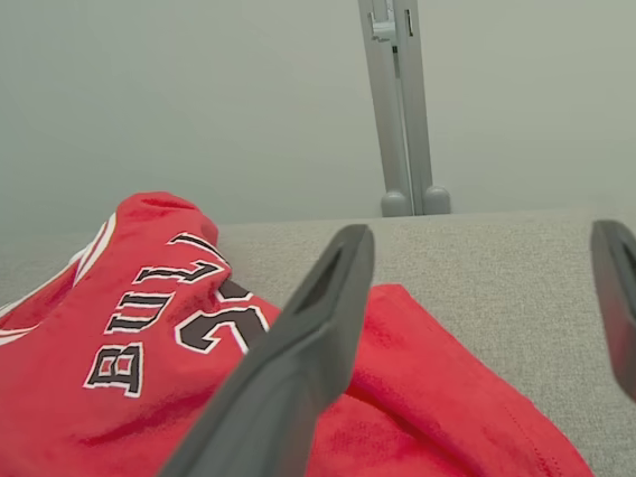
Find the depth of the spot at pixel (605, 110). The spot at pixel (605, 110) sits about 24.1 inches away.
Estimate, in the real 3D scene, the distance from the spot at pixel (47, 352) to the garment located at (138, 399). Roughly 3.6 inches.
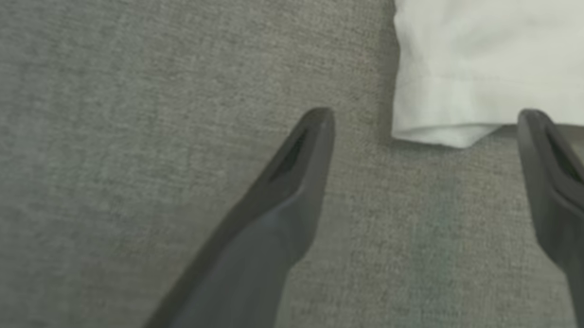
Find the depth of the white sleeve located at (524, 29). The white sleeve located at (524, 29) sits about 4.9 inches away.
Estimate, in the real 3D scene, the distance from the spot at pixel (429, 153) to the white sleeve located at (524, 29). Roughly 2.0 inches.
